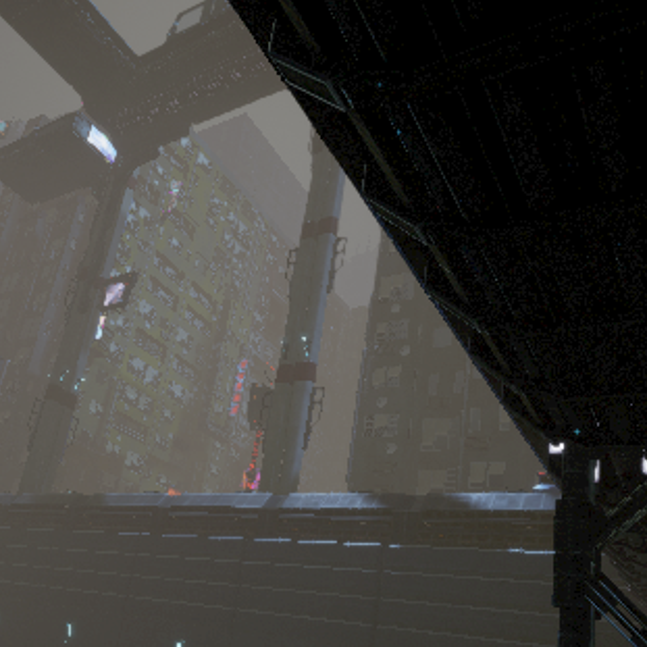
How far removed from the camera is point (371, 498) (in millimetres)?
25088

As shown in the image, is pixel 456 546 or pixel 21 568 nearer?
pixel 456 546

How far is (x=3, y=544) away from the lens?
33.0 m

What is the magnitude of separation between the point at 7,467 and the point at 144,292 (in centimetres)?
2236

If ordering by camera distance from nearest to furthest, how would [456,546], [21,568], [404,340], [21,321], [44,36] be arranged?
1. [456,546]
2. [21,568]
3. [404,340]
4. [44,36]
5. [21,321]

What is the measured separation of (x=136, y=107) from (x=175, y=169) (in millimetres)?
28274

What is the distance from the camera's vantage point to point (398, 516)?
23692 millimetres

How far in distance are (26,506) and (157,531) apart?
33.7 feet

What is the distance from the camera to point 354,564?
23.1 m

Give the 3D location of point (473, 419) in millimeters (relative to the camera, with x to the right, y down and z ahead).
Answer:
(7635, 5122, 34857)

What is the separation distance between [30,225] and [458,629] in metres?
62.5

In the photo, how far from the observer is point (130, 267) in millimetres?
63863

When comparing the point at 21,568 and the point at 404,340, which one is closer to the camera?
the point at 21,568

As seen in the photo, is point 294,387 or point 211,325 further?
point 211,325

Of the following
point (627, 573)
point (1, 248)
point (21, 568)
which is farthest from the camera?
point (1, 248)

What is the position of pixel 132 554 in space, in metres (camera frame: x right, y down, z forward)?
(-8.68, 10.42, 28.18)

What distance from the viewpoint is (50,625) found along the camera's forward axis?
93.9 feet

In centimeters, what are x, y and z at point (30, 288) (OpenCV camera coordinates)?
(-2941, -333, 6577)

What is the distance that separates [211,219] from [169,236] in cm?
831

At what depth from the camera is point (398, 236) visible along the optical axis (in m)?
8.14

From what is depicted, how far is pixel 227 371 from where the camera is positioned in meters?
75.0

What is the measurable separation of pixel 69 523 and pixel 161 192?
154 feet

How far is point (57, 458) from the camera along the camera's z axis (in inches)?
1625
